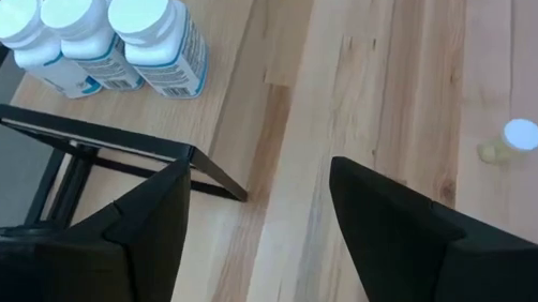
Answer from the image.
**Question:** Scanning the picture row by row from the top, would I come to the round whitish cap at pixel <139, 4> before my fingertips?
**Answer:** Yes

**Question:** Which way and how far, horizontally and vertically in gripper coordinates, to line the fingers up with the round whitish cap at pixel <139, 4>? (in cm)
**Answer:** Left: 6.2 cm, up: 4.6 cm

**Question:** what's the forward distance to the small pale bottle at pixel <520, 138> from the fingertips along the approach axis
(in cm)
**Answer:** 16.3 cm

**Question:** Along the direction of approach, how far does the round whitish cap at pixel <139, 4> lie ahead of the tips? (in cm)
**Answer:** 11.9 cm

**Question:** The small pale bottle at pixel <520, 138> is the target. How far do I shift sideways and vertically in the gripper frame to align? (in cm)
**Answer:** Right: 23.1 cm, down: 6.0 cm

